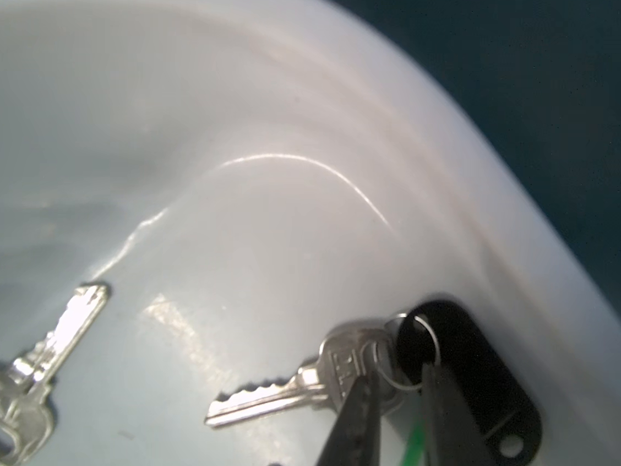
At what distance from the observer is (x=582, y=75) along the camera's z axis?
0.084 m

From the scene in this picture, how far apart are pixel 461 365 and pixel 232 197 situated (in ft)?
0.225

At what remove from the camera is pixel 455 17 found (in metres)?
0.089

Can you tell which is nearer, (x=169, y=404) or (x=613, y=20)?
(x=613, y=20)

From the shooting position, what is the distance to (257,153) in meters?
0.096

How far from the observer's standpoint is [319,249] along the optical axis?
0.322ft

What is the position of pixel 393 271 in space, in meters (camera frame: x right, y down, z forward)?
(0.022, 0.009, 0.094)

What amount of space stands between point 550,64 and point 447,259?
2.25 inches

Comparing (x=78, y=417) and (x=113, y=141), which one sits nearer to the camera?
(x=113, y=141)

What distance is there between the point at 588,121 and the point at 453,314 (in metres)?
0.061

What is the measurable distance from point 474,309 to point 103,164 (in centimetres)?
9.1

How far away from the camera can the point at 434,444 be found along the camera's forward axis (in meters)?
0.071

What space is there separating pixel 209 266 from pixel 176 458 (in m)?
0.050

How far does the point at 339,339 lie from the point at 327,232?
0.025 meters

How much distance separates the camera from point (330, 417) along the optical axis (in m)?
0.105

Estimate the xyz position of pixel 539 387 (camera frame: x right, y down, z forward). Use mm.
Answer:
(57, 36, 85)

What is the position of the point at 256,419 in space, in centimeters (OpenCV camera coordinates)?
(-1.3, 4.6, 11.0)

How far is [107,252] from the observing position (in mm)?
106

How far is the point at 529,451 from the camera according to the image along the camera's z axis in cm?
8.4

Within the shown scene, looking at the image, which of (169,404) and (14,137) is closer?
(14,137)

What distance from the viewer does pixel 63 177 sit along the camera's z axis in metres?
0.091
